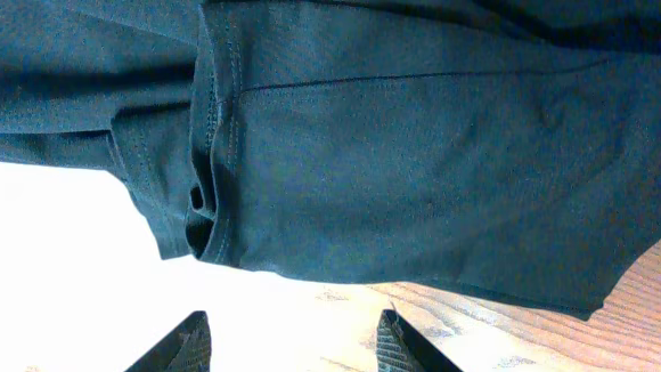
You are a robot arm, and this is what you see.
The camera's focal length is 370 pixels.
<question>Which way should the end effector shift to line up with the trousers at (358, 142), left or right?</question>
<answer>Right</answer>
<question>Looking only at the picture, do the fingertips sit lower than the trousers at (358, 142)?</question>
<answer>Yes</answer>
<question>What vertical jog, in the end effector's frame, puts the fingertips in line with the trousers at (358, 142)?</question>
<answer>1.1 inches up</answer>
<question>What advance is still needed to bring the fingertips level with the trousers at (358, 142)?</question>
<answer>About 3.5 inches</answer>
